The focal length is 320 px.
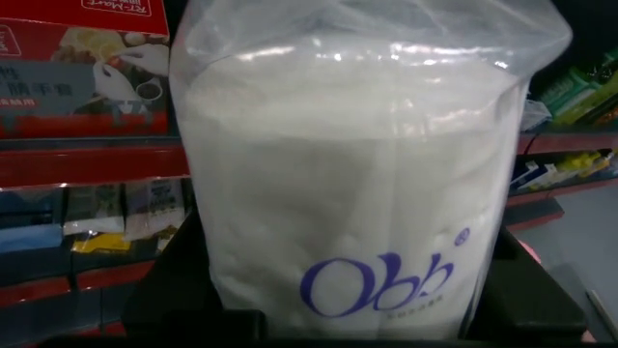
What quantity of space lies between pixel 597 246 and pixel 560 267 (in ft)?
1.579

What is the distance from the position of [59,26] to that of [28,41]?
0.024 metres

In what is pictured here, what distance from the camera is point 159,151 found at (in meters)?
0.311

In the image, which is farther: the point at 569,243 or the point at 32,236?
the point at 569,243

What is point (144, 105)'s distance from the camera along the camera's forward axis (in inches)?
11.35

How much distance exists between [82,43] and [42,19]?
0.078 feet

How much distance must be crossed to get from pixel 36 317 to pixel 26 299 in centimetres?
4.4

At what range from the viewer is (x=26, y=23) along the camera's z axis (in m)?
0.204

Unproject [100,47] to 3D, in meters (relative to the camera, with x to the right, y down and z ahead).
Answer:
(-0.148, -0.093, 0.231)

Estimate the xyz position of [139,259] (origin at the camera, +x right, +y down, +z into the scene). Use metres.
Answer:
(-0.334, 0.169, 0.645)

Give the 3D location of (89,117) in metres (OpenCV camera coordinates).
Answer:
(-0.190, -0.052, 0.281)

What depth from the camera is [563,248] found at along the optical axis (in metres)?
1.965

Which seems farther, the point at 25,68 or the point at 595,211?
the point at 595,211

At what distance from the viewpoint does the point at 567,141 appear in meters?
0.774

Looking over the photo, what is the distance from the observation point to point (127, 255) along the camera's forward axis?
0.640m

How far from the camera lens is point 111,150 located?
29.4cm

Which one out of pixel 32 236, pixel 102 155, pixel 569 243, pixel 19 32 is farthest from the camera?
pixel 569 243

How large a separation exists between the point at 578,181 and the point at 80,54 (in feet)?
5.765

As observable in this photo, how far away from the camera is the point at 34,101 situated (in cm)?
25.2

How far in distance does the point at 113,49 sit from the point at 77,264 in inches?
21.23

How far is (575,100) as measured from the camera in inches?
28.74

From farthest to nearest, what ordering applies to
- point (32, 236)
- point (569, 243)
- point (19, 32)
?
point (569, 243)
point (32, 236)
point (19, 32)

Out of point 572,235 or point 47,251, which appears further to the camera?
point 572,235
